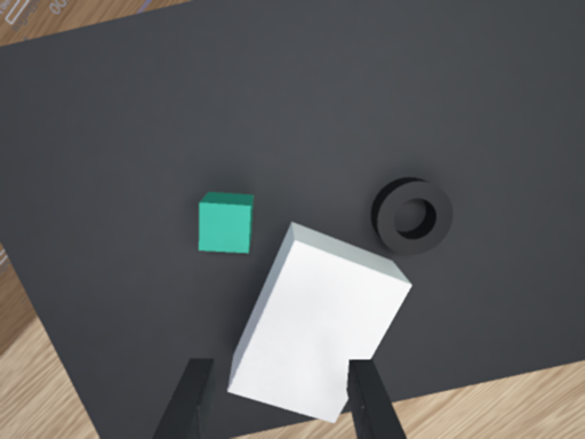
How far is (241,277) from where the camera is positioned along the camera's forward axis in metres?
0.284

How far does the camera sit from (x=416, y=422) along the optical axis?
338mm

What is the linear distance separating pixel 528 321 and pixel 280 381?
0.747 feet

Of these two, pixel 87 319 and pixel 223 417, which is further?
pixel 223 417

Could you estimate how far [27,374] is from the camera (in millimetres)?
301

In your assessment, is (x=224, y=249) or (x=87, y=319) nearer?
(x=224, y=249)

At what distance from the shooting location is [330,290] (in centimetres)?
24.3

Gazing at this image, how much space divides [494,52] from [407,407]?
312mm

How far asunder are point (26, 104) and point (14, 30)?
1.087 metres

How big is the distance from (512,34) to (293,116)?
0.532ft

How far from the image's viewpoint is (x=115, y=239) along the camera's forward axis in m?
0.269

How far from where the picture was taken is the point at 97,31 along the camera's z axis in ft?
0.749

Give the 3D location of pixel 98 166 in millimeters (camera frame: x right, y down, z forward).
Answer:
(-141, -39, 253)

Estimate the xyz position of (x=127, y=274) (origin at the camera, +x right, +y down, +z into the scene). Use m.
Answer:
(-0.132, 0.044, 0.278)

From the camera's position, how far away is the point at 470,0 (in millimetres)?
234

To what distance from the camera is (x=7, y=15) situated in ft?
3.246

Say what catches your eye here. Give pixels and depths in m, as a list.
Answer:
- block (225,222): 0.235 m
- box (314,322): 0.249 m

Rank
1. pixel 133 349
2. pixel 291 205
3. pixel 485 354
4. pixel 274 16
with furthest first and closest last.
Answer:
1. pixel 485 354
2. pixel 133 349
3. pixel 291 205
4. pixel 274 16
